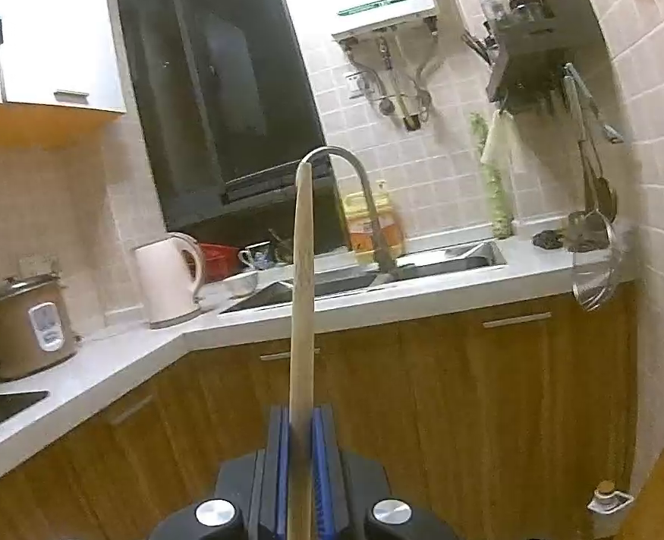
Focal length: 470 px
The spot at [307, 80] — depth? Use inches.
It's about 57.7 in away.
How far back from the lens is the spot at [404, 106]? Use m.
Estimated at 1.380 m.
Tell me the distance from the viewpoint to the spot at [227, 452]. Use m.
Looks like 1.129 m.
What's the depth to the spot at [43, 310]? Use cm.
Close to 101.0 cm.
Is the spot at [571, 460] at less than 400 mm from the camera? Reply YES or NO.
NO
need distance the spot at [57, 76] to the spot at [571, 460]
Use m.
They're about 1.647 m apart.
